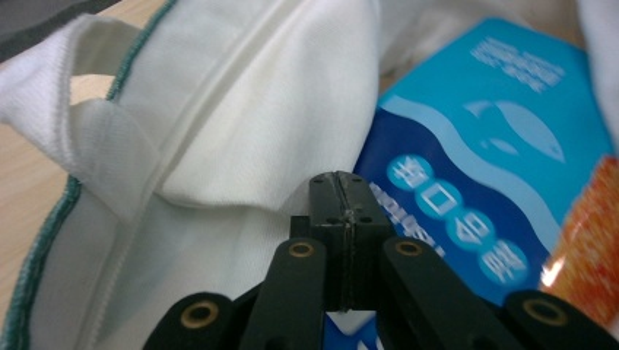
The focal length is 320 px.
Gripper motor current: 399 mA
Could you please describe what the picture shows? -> A black robotic gripper is positioned over white fabric with green trim, beside a blue packet bearing a fish design and a shiny orange item, with a light wooden surface visible at the left.
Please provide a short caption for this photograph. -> Gripper above packets and white fabric
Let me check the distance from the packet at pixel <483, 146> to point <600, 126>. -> 4.4 cm.
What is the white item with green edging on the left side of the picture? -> It is a piece of white fabric, resembling a cloth bag, with green trim along its edge.
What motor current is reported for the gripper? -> The reported gripper motor current is 399 mA.
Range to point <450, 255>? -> 11.7 cm.
